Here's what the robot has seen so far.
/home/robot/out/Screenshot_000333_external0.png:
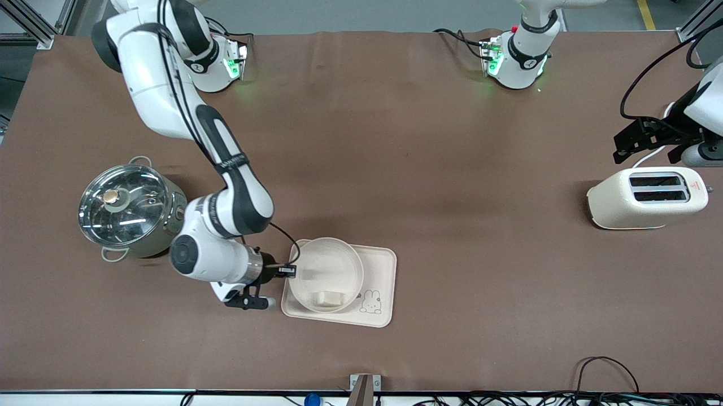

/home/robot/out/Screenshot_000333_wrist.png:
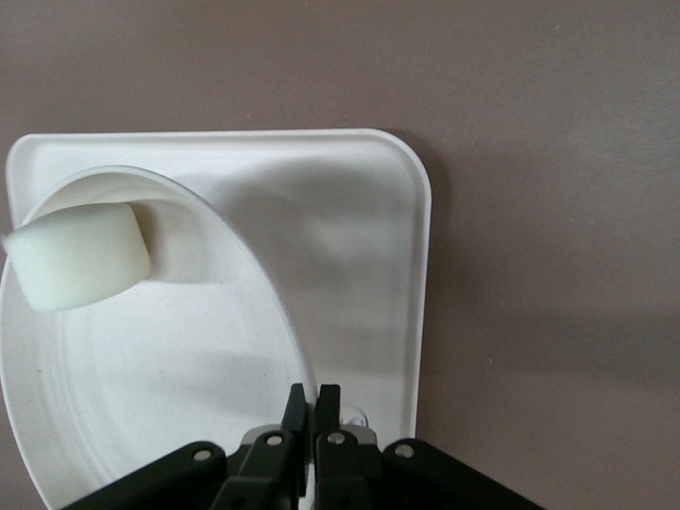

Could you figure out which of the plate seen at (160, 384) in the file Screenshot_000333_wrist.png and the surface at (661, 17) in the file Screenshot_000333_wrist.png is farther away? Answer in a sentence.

Depth comparison of the plate seen at (160, 384) in the file Screenshot_000333_wrist.png and the surface at (661, 17) in the file Screenshot_000333_wrist.png: the farther is the plate seen at (160, 384) in the file Screenshot_000333_wrist.png.

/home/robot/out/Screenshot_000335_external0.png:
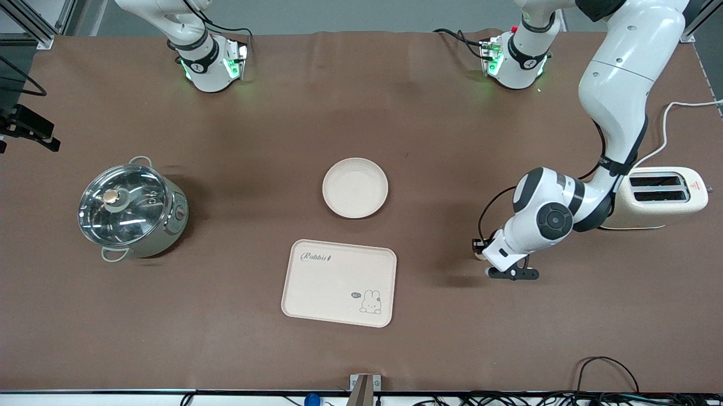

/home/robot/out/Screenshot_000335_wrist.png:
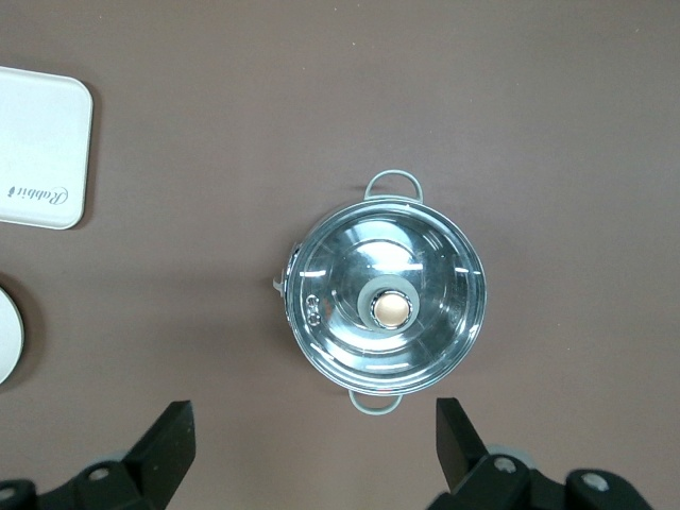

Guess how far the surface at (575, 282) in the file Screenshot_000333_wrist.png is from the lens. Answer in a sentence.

The surface at (575, 282) in the file Screenshot_000333_wrist.png has a depth from the camera of 18.9 centimeters.

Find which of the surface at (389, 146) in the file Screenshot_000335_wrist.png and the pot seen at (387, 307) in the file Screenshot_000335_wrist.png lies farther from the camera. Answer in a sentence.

Of the surface at (389, 146) in the file Screenshot_000335_wrist.png and the pot seen at (387, 307) in the file Screenshot_000335_wrist.png, the more distant from the viewpoint is the surface at (389, 146) in the file Screenshot_000335_wrist.png.

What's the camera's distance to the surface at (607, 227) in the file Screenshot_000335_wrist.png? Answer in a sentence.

From where the picture was taken, the surface at (607, 227) in the file Screenshot_000335_wrist.png is about 62.2 centimeters away.

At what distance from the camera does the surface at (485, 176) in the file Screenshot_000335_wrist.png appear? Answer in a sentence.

The depth of the surface at (485, 176) in the file Screenshot_000335_wrist.png is 61.5 centimeters.

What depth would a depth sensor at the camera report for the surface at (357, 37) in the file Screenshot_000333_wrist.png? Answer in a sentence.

In camera coordinates, the surface at (357, 37) in the file Screenshot_000333_wrist.png has a depth of 20.5 centimeters.

